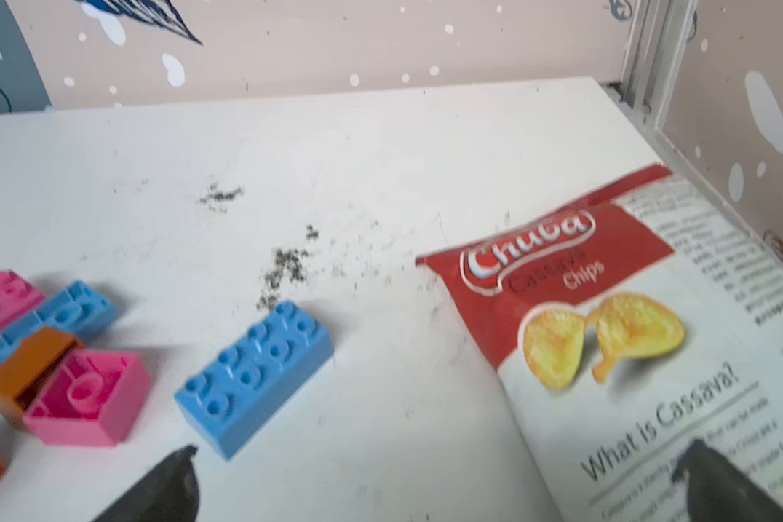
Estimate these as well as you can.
Q1. Starting at the middle of the photo, does the path to the light blue brick at (75, 311) head towards or away from the right border?
A. towards
B. away from
A1. B

Q2. Would shifting the gripper slightly rightward, as seen by the camera, bring it nearer to the pink brick at (84, 408)?
A. yes
B. no
A2. B

Q3. If your eyes travel up the frame, which of the pink brick at (84, 408) or the light blue brick at (75, 311) is the final one they meet?
A. the pink brick
B. the light blue brick
A3. B

Q4. Suppose the robot wants the pink brick at (84, 408) dead centre in its view. Should it rotate the camera left or right?
A. right
B. left
A4. B

